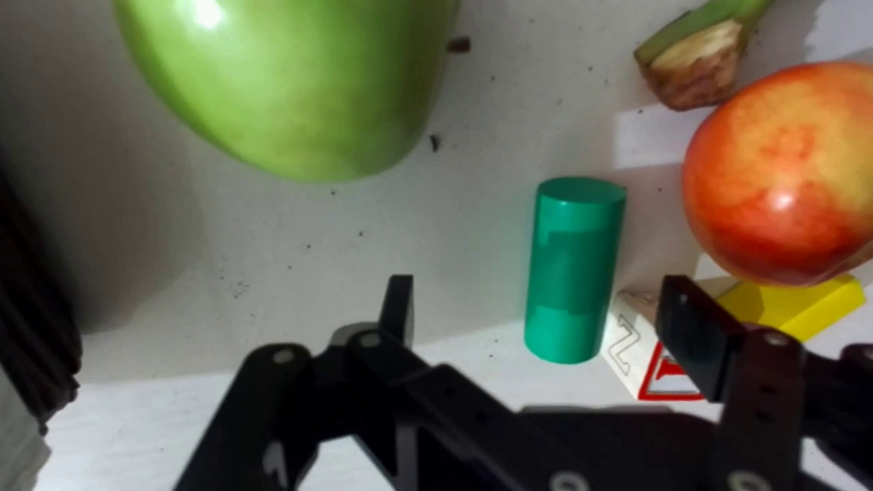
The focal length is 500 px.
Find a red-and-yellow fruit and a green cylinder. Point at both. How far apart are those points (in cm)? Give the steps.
Red-and-yellow fruit: pixel (784, 177), depth ~ 13.0 cm
Green cylinder: pixel (573, 273), depth ~ 16.6 cm
Difference across the image ~ 5.2 cm
Depth difference = 16.6 - 13.0 = 3.6 cm
Distance = sqrt(difference across the image**2 + depth difference**2) = sqrt(5.2**2 + 3.6**2) = 6.3 cm
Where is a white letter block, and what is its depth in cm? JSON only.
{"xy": [626, 344], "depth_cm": 19.4}
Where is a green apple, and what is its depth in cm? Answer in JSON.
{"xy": [293, 82], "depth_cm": 10.0}
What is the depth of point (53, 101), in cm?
14.2
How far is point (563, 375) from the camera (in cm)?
21.3
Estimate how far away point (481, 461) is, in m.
0.075
